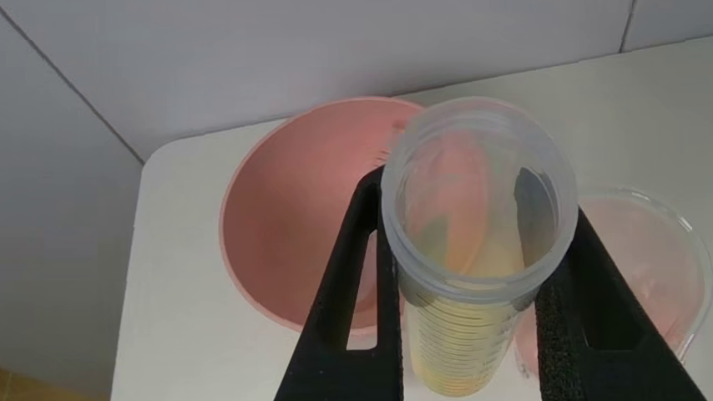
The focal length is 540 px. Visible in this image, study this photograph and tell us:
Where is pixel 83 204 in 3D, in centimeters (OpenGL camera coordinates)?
(-24.5, -0.3, -51.4)

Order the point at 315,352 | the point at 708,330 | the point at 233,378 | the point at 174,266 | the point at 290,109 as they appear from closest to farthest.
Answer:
the point at 315,352 → the point at 708,330 → the point at 233,378 → the point at 174,266 → the point at 290,109

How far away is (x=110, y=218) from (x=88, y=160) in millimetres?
90

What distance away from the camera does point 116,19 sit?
35.1 centimetres

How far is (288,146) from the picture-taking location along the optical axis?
1.123ft

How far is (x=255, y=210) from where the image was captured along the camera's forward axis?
1.097 ft

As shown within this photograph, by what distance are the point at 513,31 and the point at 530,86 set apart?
0.157ft

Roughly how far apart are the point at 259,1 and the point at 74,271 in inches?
16.53

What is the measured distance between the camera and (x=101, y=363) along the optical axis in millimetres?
888

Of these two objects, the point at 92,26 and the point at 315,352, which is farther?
the point at 92,26

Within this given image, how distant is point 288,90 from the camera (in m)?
0.417

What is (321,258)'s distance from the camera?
0.354 m

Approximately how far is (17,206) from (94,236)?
0.076 m

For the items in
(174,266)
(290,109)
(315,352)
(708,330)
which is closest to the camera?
(315,352)

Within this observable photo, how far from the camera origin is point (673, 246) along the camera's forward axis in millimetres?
318

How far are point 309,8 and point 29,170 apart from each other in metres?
0.278

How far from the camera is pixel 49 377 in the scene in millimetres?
909

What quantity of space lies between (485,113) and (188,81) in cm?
34.0

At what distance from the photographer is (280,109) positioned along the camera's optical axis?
0.432 meters

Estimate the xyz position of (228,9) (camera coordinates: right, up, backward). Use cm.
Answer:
(-8.0, 12.1, -35.1)

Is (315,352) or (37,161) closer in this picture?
(315,352)

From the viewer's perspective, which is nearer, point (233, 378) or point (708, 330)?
point (708, 330)

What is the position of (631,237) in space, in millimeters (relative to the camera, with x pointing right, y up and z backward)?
(174, -24, -324)
